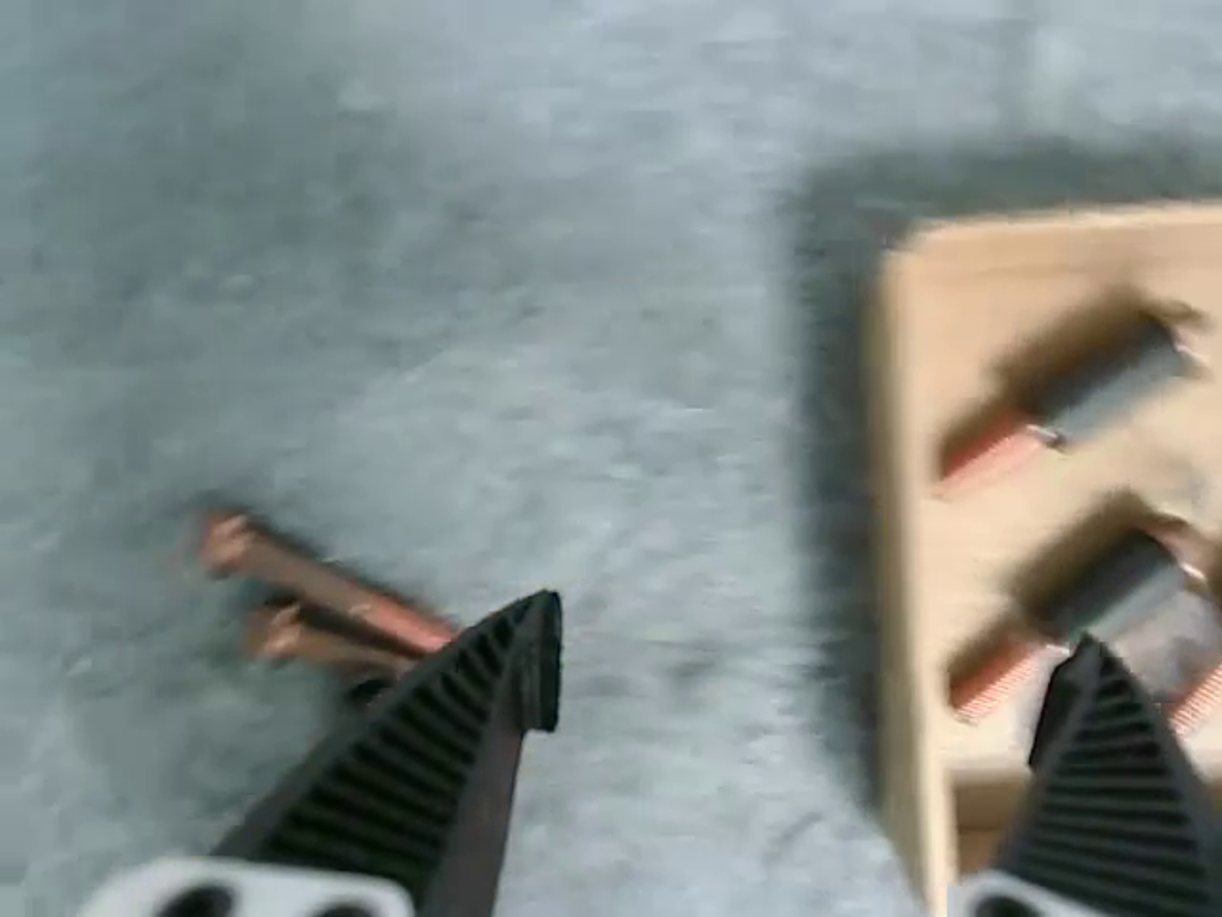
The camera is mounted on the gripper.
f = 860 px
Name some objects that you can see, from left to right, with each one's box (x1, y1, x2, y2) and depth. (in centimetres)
- copper bolt: [200, 512, 456, 655], 22.7 cm
- copper bolt: [246, 604, 414, 678], 23.1 cm
- wooden tray: [869, 206, 1222, 913], 22.4 cm
- gray and copper cylinder: [936, 309, 1203, 497], 21.9 cm
- copper bolt: [949, 619, 1056, 724], 22.2 cm
- gray and copper cylinder: [949, 520, 1212, 722], 21.5 cm

